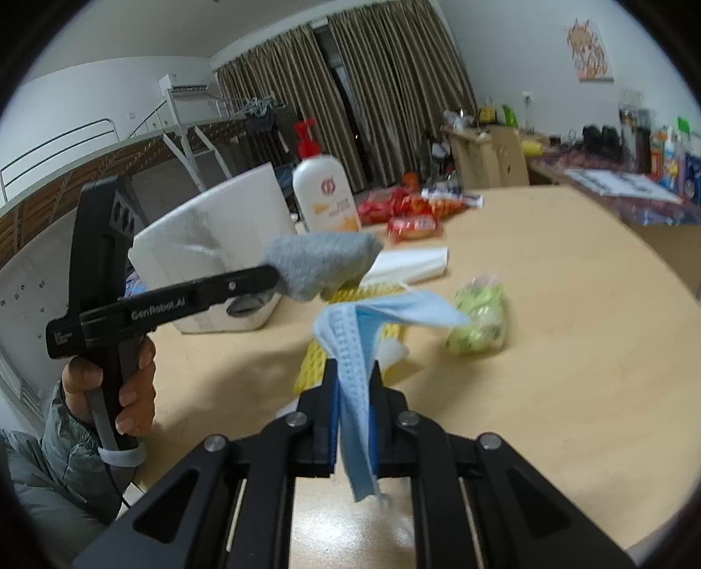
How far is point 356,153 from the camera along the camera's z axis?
3274 mm

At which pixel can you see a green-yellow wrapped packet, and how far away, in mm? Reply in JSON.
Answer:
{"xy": [477, 324], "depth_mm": 175}

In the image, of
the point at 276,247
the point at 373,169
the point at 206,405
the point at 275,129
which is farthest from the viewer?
the point at 373,169

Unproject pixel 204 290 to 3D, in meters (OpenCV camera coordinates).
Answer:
(-0.081, -0.004, 0.133)

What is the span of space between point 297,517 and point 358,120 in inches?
153.56

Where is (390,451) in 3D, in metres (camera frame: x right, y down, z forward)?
(0.011, 0.043, 0.066)

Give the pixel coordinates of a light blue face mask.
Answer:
[363, 324]

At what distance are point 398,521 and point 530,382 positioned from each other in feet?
0.41

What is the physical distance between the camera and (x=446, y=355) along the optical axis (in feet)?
0.65

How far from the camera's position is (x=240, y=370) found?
24.7 centimetres

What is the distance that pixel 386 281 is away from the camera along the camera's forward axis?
28.3cm

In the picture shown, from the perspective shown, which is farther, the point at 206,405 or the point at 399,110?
the point at 399,110

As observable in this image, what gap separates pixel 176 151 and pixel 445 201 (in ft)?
6.06

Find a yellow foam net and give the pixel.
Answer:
(313, 366)

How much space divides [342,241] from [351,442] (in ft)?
0.44

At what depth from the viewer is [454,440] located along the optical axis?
68 mm

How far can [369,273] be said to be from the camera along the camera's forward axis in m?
0.29

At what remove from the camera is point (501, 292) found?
0.18m

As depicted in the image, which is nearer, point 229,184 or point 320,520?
point 320,520

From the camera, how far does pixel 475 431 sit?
141 millimetres
